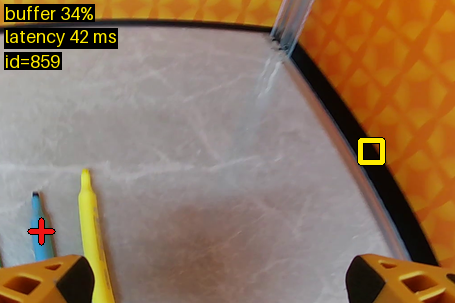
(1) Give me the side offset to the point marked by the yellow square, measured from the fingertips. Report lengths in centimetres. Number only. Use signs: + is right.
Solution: 20.7
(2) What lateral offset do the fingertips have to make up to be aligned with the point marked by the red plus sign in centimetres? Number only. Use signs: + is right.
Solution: -12.6
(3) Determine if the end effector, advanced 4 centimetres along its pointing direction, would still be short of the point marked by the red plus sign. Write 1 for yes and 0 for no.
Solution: 1
